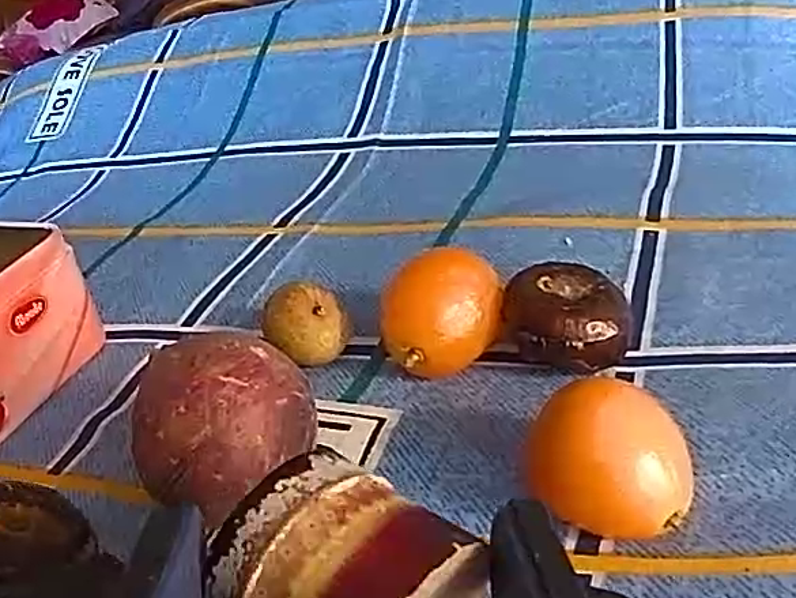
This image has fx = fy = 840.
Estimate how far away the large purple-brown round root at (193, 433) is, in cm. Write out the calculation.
True size ≈ 4.4 cm
Edge pixels: (141, 477), (286, 356)
Apparent size = √((286 − 141)² + (477 − 356)²) = 189 px
Distance from the camera = focal length × true size / apparent size = 840 × 4.4 / 189 = 19.6 cm
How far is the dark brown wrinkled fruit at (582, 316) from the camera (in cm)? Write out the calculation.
True size ≈ 3.6 cm
Edge pixels: (504, 316), (630, 316)
Apparent size = 630 − 504 = 126 px
Distance from the camera = focal length × true size / apparent size = 840 × 3.6 / 126 = 24.0 cm
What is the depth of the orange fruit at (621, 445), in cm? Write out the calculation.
True size ≈ 3.2 cm
Edge pixels: (580, 527), (647, 394)
Apparent size = √((647 − 580)² + (527 − 394)²) = 149 px
Distance from the camera = focal length × true size / apparent size = 840 × 3.2 / 149 = 18.0 cm
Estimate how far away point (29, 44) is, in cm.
329.2
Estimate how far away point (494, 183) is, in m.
0.350
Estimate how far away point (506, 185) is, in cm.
34.4
